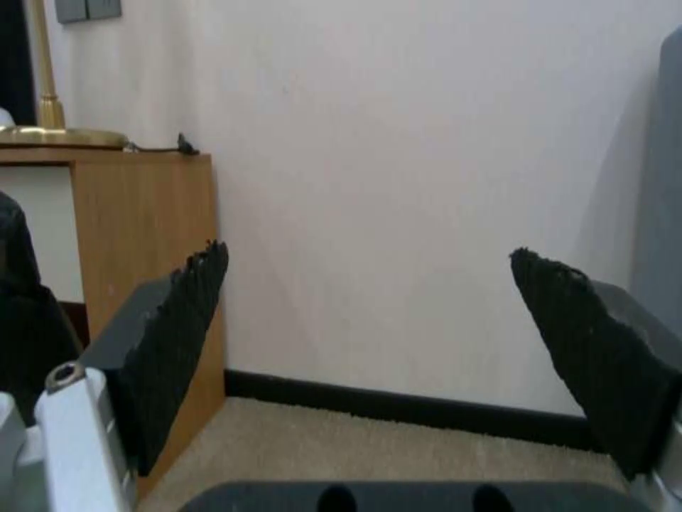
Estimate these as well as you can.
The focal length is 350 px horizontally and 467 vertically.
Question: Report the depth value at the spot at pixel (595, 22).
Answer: approx. 58.3 centimetres

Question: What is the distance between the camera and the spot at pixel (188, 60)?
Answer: approx. 77.5 centimetres

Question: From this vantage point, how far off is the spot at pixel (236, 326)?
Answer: approx. 83.1 centimetres

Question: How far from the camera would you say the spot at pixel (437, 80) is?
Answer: approx. 65.8 centimetres

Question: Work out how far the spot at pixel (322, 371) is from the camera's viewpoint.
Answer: approx. 79.4 centimetres

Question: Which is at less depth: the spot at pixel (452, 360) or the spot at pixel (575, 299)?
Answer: the spot at pixel (575, 299)

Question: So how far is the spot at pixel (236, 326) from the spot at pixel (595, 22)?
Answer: approx. 84.2 centimetres

